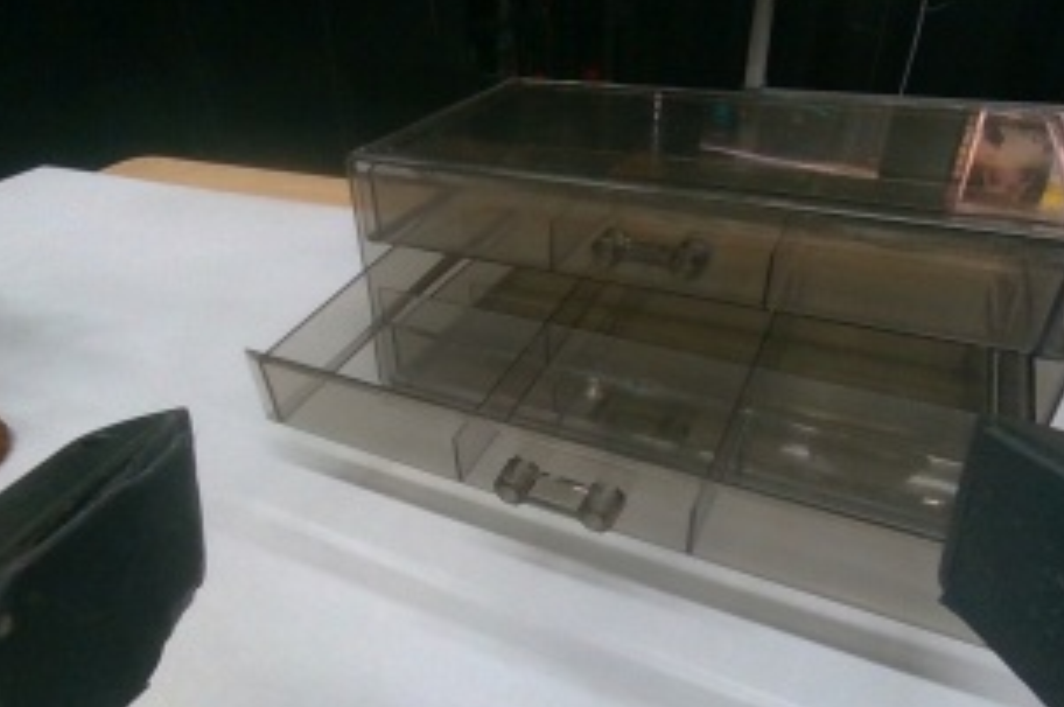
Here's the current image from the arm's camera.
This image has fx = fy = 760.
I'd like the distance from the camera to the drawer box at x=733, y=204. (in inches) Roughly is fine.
9
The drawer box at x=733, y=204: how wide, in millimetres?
233
